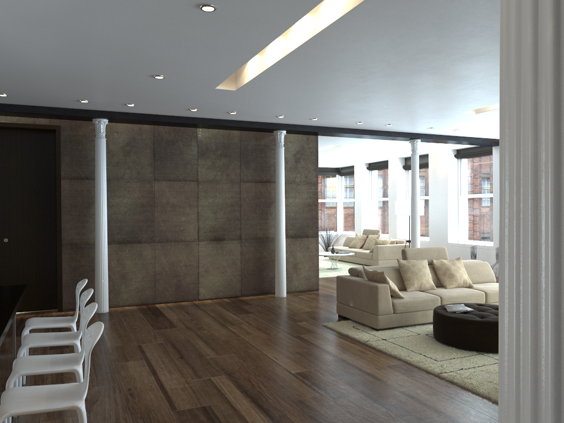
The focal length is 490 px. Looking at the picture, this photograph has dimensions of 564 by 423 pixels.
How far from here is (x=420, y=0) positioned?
3.44 metres

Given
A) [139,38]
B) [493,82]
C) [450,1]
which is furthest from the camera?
[493,82]

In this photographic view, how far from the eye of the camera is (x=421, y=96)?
21.0 feet

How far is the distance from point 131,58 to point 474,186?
31.0ft

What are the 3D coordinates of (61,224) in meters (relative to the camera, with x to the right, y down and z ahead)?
(-3.32, 0.19, 7.35)

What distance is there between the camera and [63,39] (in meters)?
4.18

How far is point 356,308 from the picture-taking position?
642 centimetres

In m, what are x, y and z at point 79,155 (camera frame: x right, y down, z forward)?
(-3.09, -0.86, 7.45)

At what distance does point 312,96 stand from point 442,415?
414 cm

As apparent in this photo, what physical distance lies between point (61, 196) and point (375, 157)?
354 inches

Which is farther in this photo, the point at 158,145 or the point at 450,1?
the point at 158,145

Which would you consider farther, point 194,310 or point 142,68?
point 194,310

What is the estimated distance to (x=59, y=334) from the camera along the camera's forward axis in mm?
4321

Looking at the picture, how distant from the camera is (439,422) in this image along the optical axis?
137 inches

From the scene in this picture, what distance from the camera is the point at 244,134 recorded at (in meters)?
8.53

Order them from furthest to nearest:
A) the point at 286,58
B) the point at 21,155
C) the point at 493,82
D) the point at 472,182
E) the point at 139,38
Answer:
the point at 472,182 → the point at 21,155 → the point at 493,82 → the point at 286,58 → the point at 139,38

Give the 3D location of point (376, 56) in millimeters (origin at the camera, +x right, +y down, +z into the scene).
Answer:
(910, -1494, 4705)

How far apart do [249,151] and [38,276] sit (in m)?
3.90

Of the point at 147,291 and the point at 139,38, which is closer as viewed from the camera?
the point at 139,38

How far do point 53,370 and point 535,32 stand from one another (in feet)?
11.9

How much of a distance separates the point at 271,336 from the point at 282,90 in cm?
300

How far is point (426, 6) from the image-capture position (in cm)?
356

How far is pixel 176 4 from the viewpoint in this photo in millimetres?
3480
